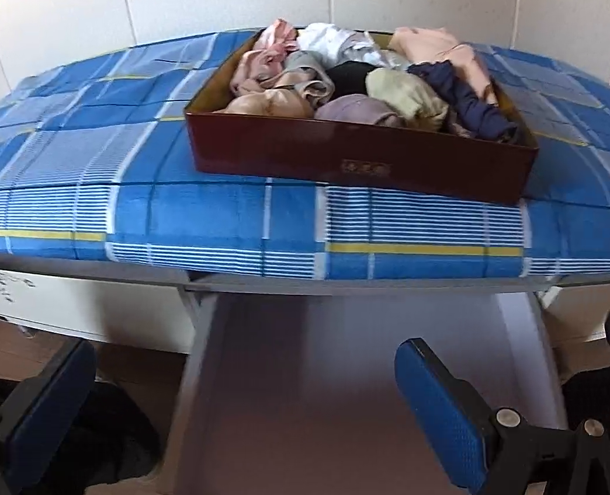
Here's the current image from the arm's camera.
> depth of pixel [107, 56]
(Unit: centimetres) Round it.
56 cm.
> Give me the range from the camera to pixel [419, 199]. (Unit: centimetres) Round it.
26 cm.
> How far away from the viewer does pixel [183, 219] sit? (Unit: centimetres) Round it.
26 cm.
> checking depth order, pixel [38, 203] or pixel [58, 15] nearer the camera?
Pixel [38, 203].
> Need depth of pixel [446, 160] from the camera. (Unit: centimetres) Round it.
24 cm.
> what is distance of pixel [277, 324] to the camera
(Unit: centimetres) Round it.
48 cm.
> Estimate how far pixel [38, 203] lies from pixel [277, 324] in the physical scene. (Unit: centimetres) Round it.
33 cm.
